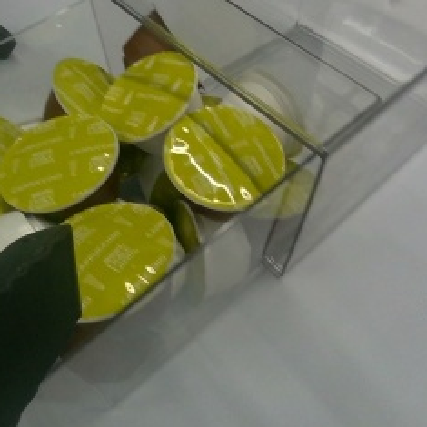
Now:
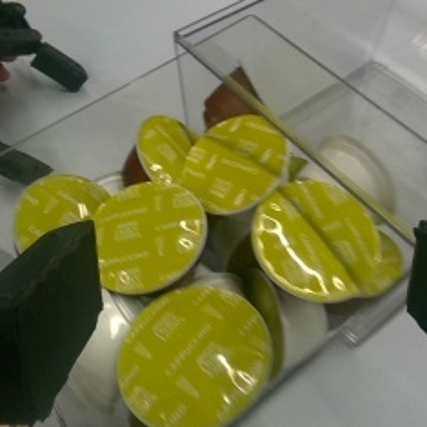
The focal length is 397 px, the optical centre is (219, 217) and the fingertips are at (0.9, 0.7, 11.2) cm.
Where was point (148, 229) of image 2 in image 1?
[62, 155]
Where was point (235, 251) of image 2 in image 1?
[156, 183]
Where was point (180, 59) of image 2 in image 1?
[94, 0]
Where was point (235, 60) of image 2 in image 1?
[149, 3]
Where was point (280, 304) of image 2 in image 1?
[198, 227]
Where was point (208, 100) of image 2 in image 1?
[126, 46]
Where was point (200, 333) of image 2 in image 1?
[109, 238]
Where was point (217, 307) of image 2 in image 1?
[127, 218]
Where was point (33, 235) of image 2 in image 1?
out of view
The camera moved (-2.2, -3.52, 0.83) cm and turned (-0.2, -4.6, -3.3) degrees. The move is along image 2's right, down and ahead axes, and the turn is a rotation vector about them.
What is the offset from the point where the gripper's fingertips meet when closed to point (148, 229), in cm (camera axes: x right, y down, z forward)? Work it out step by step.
Match in image 1: (62, 155)
Lens distortion: small
Without the rotation = (62, 155) rotated by (0.2, 4.6, 3.3) degrees = (101, 148)
Parallax in y = 148 − 229 = -81 px
Pixels from centre = 148 − 217 = -69 px
Depth = (focal length × move down − pixels from centre × move ahead) ÷ parallax = (397 × (-3.52) − (-69) × 0.83) ÷ (-81) = (-1397.44 − (-57.27)) ÷ (-81) = -1340.17 ÷ (-81) = 16.5 cm
Right of the camera = (x − centre x) × depth ÷ focal length = (148 − 219) × 16.5 ÷ 397 = -3.0 cm
Down from the camera = (y − centre y) × depth ÷ focal length = (229 − 217) × 16.5 ÷ 397 = 0.5 cm
From the fingertips = (right, down, depth) − fingertips = (-3.0, 0.5, 16.5) − (0.9, 0.7, 11.2) = (-3.9, -0.2, 5.3) cm
Would closing now pinch that exact spot? no
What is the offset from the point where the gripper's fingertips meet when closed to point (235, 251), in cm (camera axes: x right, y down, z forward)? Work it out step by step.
Match in image 1: (156, 183)
Lens distortion: small
Without the rotation = (156, 183) rotated by (0.2, 4.6, 3.3) degrees = (190, 179)
Parallax in y = 179 − 251 = -72 px
Pixels from centre = 179 − 217 = -38 px
Depth = (focal length × move down − pixels from centre × move ahead) ÷ parallax = (397 × (-3.52) − (-38) × 0.83) ÷ (-72) = (-1397.44 − (-31.54)) ÷ (-72) = -1365.9 ÷ (-72) = 19.0 cm
Right of the camera = (x − centre x) × depth ÷ focal length = (235 − 219) × 19.0 ÷ 397 = 0.8 cm
Down from the camera = (y − centre y) × depth ÷ focal length = (251 − 217) × 19.0 ÷ 397 = 1.6 cm
From the fingertips = (right, down, depth) − fingertips = (0.8, 1.6, 19.0) − (0.9, 0.7, 11.2) = (-0.1, 0.9, 7.8) cm
Would closing now pinch that exact spot? no
